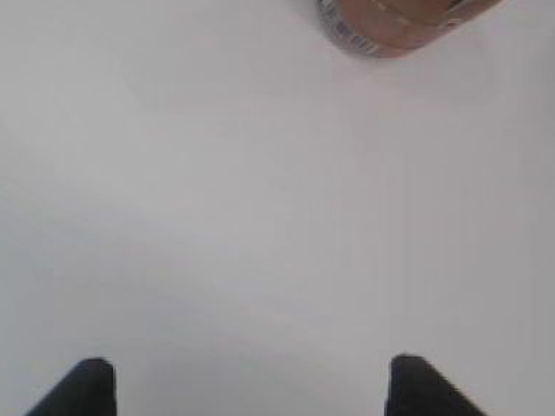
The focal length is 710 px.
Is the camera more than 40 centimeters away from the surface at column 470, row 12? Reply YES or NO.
NO.

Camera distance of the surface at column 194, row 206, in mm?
Around 286 millimeters.

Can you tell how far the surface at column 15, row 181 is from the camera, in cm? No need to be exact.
Around 27 centimeters.

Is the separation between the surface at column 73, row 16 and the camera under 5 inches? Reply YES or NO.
NO.

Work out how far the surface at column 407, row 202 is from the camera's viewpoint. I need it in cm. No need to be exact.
Around 31 centimeters.

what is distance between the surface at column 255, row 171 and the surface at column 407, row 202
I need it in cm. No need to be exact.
Around 7 centimeters.

